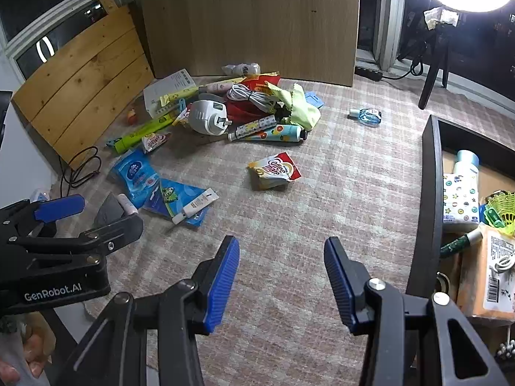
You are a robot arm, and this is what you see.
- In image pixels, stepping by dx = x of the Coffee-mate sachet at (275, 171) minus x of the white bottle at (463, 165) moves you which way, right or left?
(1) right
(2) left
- (2)
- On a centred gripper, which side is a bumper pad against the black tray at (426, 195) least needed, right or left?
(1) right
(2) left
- (2)
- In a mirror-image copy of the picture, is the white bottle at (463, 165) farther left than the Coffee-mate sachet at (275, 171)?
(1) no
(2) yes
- (2)
